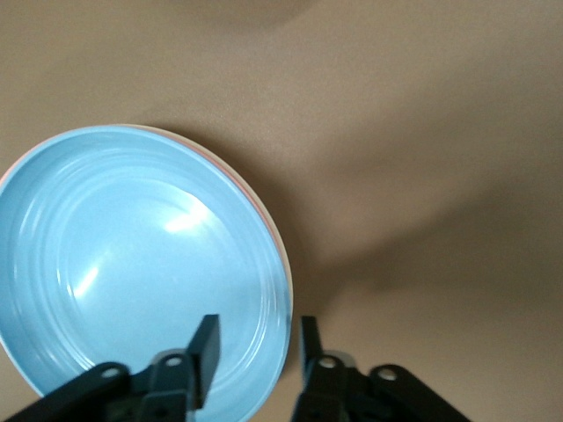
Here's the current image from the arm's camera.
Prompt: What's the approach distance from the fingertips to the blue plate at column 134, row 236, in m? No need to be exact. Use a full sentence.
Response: Along the gripper's pointing direction, the blue plate at column 134, row 236 lies ahead of the fingertips by 0.06 metres.

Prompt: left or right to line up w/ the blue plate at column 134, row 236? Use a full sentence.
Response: To reach the blue plate at column 134, row 236, the hand has to go left.

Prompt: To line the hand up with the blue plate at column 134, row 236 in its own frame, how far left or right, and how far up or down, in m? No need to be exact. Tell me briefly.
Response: Shift 0.08 metres left and 0.04 metres up.

